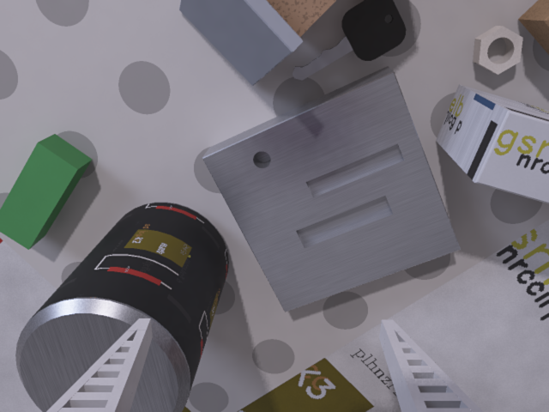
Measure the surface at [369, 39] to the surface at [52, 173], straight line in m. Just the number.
0.181
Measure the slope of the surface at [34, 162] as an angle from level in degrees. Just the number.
0
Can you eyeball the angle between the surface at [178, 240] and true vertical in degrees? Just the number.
0
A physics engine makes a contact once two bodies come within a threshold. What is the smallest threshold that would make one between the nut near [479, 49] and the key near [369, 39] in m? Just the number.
0.035
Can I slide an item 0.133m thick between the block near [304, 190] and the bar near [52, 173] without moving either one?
Nope.
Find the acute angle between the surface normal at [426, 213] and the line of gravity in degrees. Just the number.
0
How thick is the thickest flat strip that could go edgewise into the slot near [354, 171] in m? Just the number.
0.010
